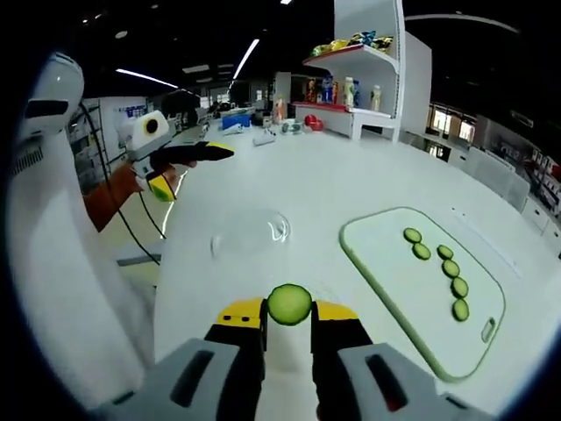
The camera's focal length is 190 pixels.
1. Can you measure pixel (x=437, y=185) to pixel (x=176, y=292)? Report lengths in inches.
I'd say 26.3 in.
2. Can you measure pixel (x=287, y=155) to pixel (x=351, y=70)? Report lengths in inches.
I'd say 39.8 in.
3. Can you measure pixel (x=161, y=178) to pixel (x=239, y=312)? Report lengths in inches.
I'd say 8.7 in.
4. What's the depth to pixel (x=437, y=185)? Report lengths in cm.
It's roughly 43.8 cm from the lens.
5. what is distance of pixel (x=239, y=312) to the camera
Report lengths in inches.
Its depth is about 3.3 in.
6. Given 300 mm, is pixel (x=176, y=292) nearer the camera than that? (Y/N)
Y.
